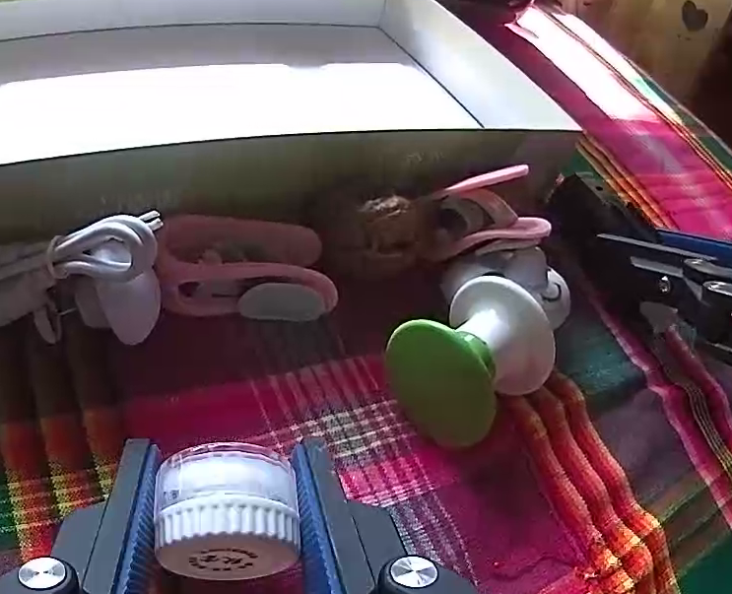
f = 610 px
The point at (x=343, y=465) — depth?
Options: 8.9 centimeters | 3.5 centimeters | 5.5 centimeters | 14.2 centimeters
14.2 centimeters
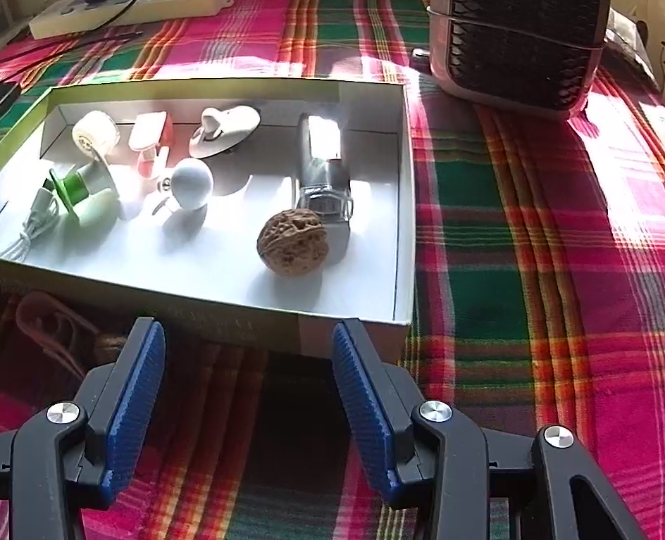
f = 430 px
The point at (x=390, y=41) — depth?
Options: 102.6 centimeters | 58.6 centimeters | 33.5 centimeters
33.5 centimeters
